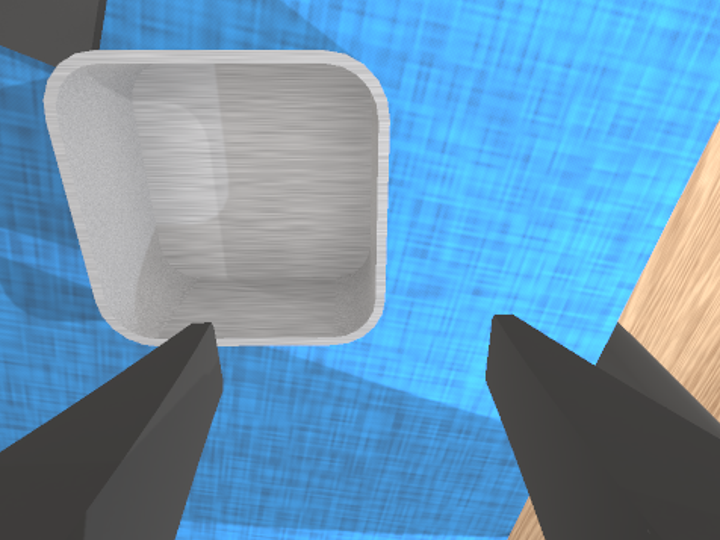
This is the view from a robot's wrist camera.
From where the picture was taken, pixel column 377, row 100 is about 185 millimeters away.
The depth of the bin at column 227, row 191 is 271 millimeters.
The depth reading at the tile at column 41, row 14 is 226 millimeters.
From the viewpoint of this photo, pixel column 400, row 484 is 381 millimeters away.
